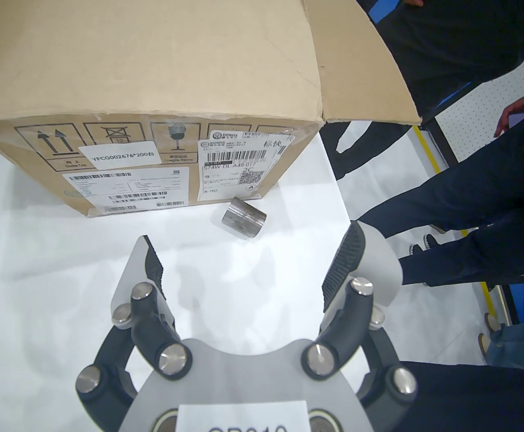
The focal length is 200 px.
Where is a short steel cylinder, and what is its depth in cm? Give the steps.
Location: (244, 222)
Endpoints: (227, 209), (261, 228)
Apparent size = sqrt((261 - 227)^2 + (228 - 209)^2) = 39 px
Physical size ≈ 4.8 cm
Distance from the camera = focal length * physical size / apparent size = 200 * 4.8 / 39 = 24.6 cm
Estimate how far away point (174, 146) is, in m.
0.145
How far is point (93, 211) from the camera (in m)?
0.215
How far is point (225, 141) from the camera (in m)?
0.153
